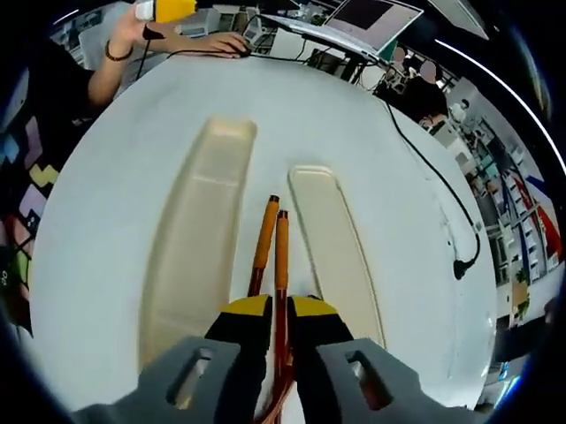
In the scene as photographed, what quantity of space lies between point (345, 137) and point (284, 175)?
13.8 centimetres

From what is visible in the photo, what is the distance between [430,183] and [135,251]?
1.526 feet

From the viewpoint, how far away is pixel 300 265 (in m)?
0.139

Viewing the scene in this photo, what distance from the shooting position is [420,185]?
0.267m

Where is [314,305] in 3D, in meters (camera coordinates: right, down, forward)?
(0.018, 0.051, 0.091)

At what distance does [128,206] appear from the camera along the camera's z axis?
11.7 centimetres

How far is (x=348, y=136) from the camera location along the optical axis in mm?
252

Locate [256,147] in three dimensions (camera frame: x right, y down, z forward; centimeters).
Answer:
(-2.5, -6.6, 18.3)

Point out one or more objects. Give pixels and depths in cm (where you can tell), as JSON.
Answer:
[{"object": "plug", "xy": [459, 268]}, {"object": "black cable", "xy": [445, 183]}, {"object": "cutlery case", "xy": [196, 238], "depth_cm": 12.5}, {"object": "white table", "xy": [416, 291], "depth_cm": 15.9}]

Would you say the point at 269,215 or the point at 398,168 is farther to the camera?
the point at 398,168

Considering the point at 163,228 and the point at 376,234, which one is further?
the point at 376,234

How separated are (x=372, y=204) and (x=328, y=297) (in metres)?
0.120

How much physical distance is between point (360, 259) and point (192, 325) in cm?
14.8

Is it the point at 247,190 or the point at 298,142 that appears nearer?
the point at 247,190

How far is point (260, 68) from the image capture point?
11.84 inches

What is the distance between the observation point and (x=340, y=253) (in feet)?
0.503

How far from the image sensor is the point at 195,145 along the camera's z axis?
0.164 meters

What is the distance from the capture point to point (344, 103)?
0.318m
